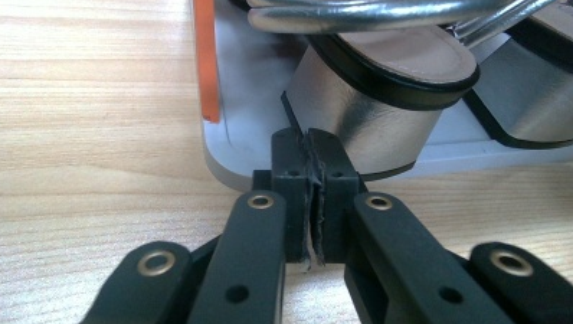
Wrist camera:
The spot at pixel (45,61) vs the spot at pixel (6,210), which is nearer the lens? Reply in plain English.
Of the spot at pixel (45,61) and the spot at pixel (6,210), the lower depth value goes to the spot at pixel (6,210).
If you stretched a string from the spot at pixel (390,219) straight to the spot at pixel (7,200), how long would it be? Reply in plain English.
The straight-line distance between the spot at pixel (390,219) and the spot at pixel (7,200) is 13.1 centimetres.
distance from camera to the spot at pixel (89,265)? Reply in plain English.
The spot at pixel (89,265) appears at a camera distance of 10.5 centimetres.
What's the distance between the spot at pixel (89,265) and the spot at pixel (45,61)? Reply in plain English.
The vector from the spot at pixel (89,265) to the spot at pixel (45,61) has a length of 10.9 centimetres.
